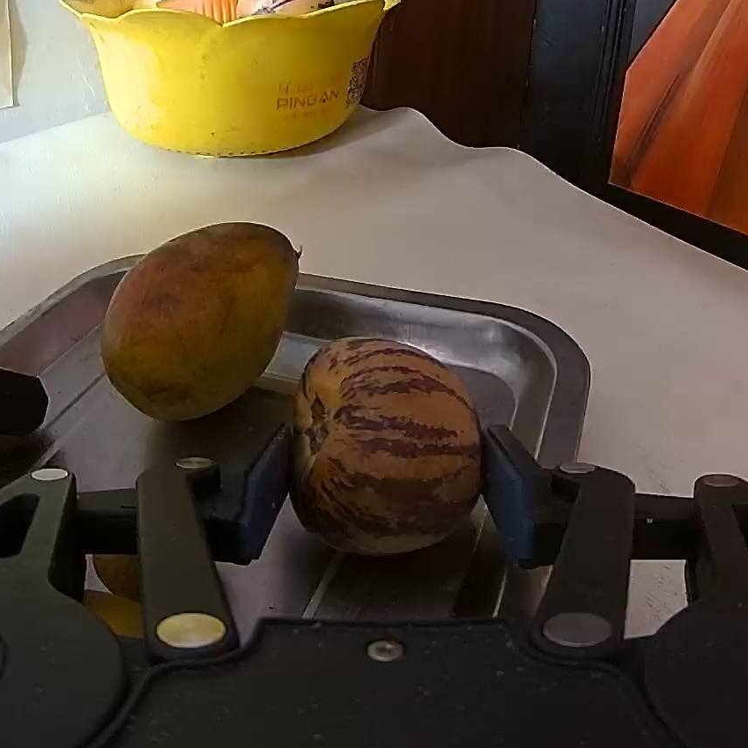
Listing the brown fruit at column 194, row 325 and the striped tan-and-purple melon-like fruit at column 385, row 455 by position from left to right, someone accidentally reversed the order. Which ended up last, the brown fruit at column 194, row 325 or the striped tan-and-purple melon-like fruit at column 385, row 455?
the brown fruit
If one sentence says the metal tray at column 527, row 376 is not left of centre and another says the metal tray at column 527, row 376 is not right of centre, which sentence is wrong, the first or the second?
the second
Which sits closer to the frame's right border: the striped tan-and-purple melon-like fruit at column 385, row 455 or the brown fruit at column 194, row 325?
the striped tan-and-purple melon-like fruit
